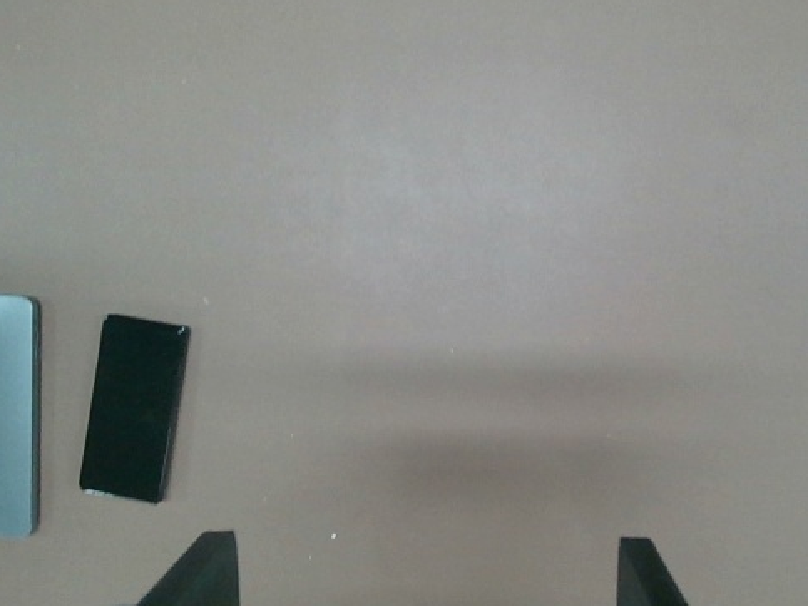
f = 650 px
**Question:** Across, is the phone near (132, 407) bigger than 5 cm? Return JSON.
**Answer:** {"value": true}

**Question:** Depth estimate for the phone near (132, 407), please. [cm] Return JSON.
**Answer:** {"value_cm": 55.3}

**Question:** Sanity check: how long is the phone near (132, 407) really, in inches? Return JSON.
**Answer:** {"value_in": 6.1}

